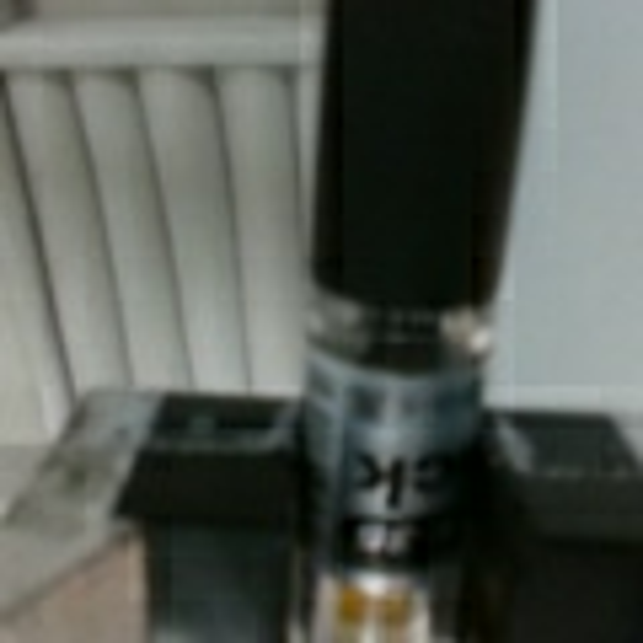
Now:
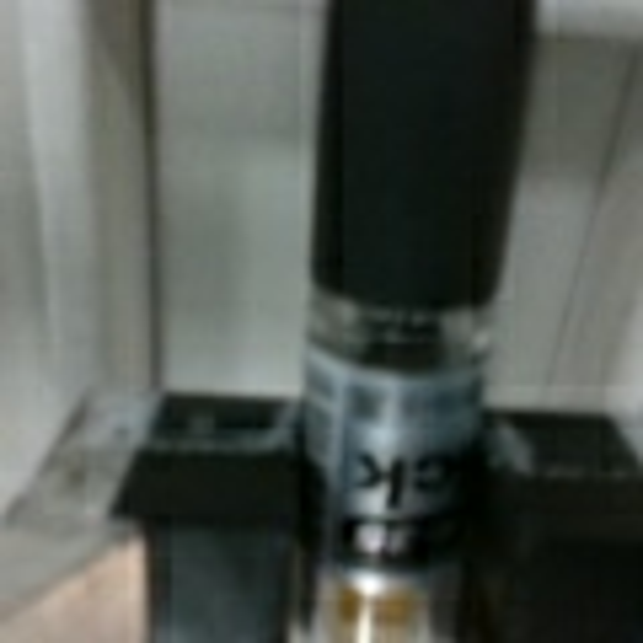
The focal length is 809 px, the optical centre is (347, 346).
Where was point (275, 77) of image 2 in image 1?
out of view
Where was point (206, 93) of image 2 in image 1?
out of view
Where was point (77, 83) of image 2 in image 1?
out of view
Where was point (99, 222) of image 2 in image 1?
out of view
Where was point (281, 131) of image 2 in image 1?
out of view
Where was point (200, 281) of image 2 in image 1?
out of view
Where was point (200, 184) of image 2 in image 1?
out of view
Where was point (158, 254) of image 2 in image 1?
out of view
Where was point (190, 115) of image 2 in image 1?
out of view
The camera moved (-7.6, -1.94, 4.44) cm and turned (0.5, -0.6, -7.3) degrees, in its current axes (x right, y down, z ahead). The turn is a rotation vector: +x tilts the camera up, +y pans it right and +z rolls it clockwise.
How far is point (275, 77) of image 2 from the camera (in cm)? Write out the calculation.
Match in image 1: out of view, so can't triangulate
Estimated depth ≈ 8.6 cm
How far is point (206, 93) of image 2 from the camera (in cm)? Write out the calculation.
Match in image 1: out of view, so can't triangulate
Estimated depth ≈ 8.8 cm
